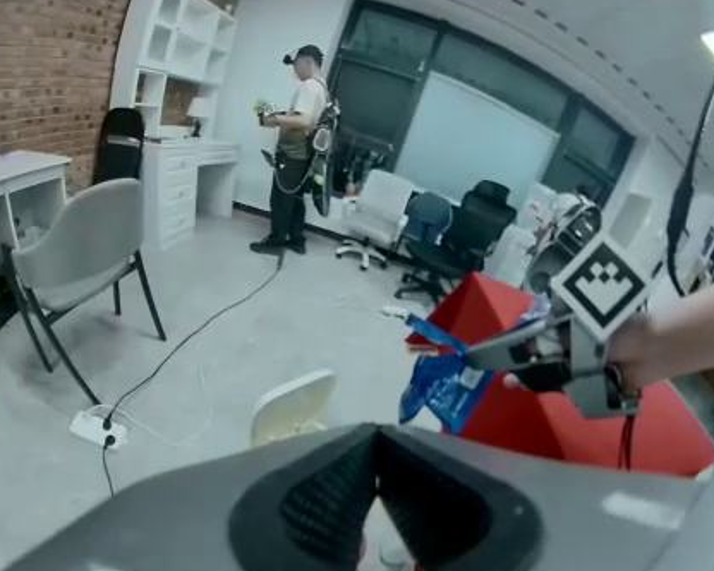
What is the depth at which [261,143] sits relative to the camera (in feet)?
7.811

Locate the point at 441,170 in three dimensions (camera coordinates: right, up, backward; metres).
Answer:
(0.907, 1.256, -2.604)

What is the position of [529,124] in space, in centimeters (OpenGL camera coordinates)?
(186.8, 180.9, -226.4)

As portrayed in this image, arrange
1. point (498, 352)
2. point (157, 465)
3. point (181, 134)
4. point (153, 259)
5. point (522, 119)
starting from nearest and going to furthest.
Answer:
point (498, 352), point (157, 465), point (153, 259), point (181, 134), point (522, 119)

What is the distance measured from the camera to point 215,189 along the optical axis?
91.53 inches

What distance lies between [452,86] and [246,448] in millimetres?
3332

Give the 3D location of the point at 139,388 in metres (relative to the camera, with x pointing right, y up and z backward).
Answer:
(-0.877, -0.402, -0.830)

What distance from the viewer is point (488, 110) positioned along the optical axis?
2284 mm

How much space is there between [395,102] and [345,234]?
1.513m

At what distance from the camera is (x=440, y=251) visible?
81.93 inches

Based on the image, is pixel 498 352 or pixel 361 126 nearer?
pixel 498 352

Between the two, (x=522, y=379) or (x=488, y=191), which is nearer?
(x=522, y=379)

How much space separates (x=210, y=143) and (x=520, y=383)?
7.824 ft

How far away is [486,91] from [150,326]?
11.468ft

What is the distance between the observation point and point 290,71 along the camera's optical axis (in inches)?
80.58

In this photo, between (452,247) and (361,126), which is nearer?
(452,247)

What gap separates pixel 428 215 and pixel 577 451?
239.7 cm

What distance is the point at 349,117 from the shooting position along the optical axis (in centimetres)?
253.2

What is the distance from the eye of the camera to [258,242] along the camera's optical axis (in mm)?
2077

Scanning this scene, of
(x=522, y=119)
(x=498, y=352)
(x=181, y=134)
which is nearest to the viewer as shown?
(x=498, y=352)

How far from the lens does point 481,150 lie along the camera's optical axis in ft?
8.070

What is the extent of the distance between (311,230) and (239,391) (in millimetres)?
2063

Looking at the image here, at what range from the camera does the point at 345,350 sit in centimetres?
139.8
